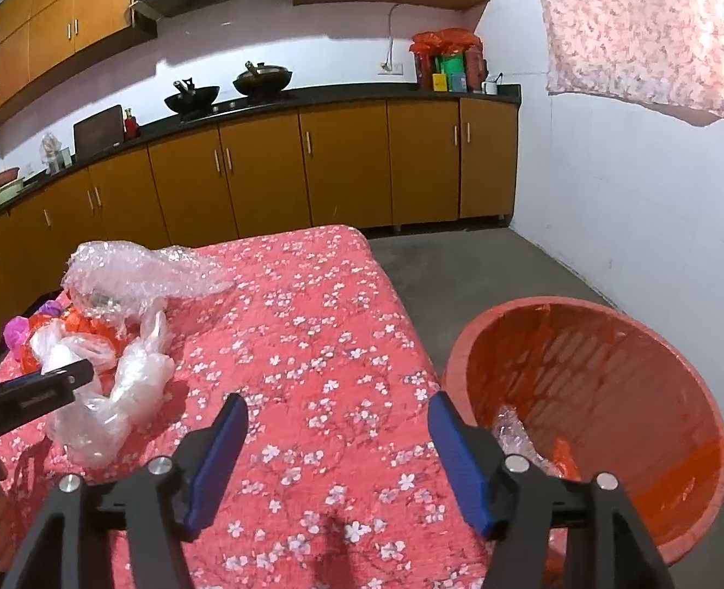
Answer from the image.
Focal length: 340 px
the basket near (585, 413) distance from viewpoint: 1.0 feet
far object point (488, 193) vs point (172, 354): Point (488, 193)
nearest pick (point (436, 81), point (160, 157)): Point (160, 157)
